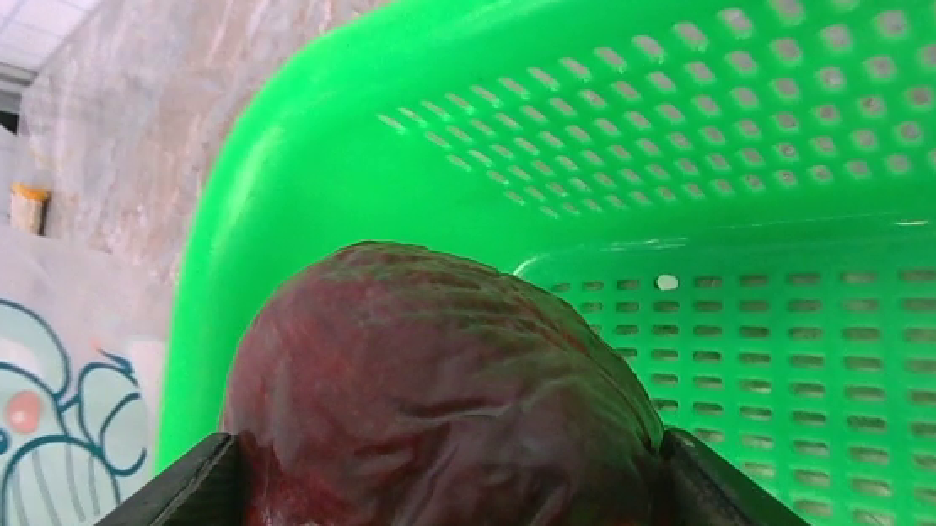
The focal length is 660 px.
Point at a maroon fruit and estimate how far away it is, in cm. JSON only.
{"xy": [446, 447], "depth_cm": 7.6}
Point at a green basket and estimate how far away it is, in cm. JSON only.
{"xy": [564, 24], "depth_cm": 11.2}
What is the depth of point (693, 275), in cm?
17.8
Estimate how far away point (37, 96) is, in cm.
69.2
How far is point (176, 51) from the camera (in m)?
0.45
